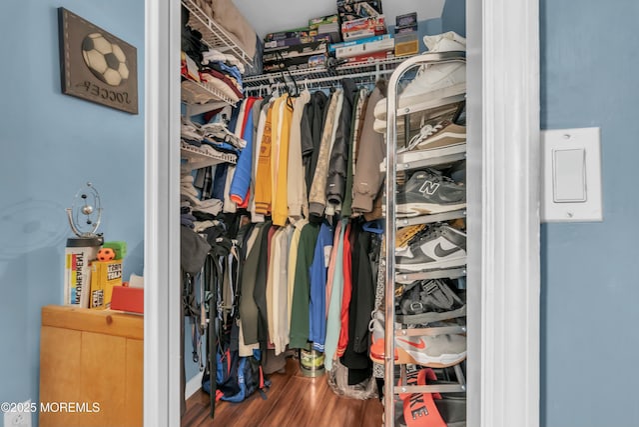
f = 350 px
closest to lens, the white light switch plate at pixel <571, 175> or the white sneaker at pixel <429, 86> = the white light switch plate
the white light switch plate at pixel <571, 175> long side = 11.9 centimetres
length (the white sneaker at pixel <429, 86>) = 25.2 centimetres
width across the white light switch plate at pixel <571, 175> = 7.5 centimetres
